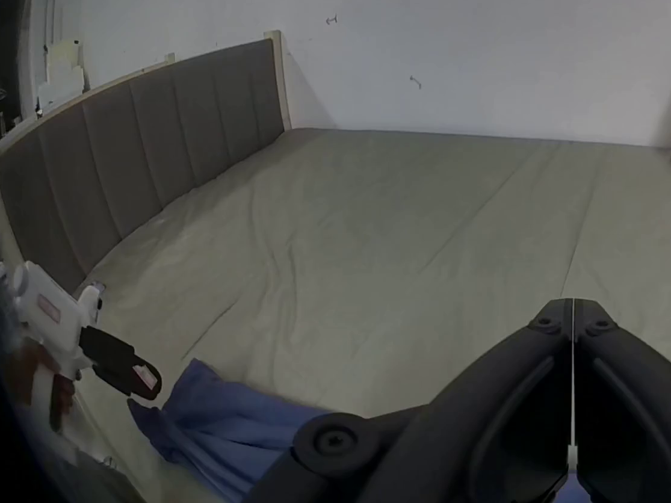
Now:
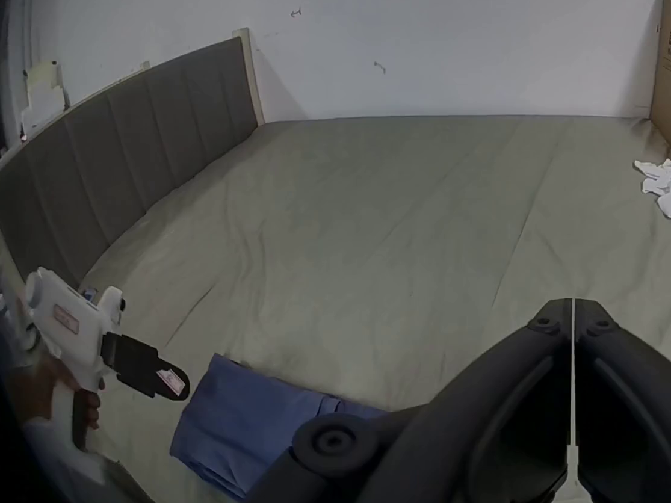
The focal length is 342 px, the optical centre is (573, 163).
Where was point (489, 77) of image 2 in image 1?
[527, 100]
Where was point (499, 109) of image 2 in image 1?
[535, 133]
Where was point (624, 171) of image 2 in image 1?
[667, 204]
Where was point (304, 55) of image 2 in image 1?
[338, 63]
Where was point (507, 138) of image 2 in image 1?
[545, 164]
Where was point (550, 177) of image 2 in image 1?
[593, 208]
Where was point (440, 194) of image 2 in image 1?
[483, 219]
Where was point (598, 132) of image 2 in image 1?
[636, 162]
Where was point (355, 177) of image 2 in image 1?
[391, 195]
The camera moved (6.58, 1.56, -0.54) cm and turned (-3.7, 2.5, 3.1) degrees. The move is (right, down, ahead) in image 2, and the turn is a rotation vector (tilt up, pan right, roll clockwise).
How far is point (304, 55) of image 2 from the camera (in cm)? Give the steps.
Same point in image 1: (338, 63)
Lens distortion: too large to triangulate
Estimated depth: about 94.5 cm
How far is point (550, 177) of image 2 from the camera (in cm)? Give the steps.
Same point in image 1: (593, 208)
Lens distortion: small
Without the rotation = (593, 208) rotated by (3.7, -2.5, -3.1) degrees = (580, 185)
Parallax in x = 580 - 550 = 30 px
Pixels from centre = 580 - 573 = 7 px
Depth = (focal length * move right - pixels from centre * move ahead) / parallax = (342 * 6.58 - 7 * (-0.54)) / 30 = (2250.36 - (-3.78)) / 30 = 2254.14 / 30 = 75.1 cm
